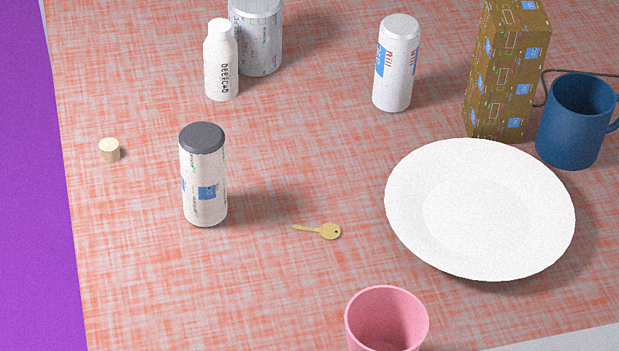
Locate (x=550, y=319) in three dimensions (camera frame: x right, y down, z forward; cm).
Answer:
(27.4, 16.4, 114.3)

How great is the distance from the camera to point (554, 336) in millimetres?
599

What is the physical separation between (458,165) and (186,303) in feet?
1.304

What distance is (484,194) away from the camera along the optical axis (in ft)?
4.152

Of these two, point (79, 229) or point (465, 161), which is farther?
point (465, 161)

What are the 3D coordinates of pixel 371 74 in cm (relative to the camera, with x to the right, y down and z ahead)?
(8.7, -14.2, 142.0)

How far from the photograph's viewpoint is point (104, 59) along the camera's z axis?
4.659ft

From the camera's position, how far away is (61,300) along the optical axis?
192.4 centimetres

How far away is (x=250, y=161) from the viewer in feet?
4.246

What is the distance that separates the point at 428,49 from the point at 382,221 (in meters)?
0.343

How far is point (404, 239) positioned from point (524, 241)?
0.498ft

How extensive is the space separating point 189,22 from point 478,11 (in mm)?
439

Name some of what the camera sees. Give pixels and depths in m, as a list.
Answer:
- bottle (220,61): 1.319 m
- can (395,62): 1.298 m

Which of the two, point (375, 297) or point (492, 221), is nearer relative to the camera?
point (375, 297)

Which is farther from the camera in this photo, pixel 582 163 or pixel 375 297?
pixel 582 163

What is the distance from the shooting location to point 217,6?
4.968 ft

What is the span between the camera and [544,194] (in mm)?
1257

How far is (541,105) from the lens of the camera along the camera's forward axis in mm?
1387
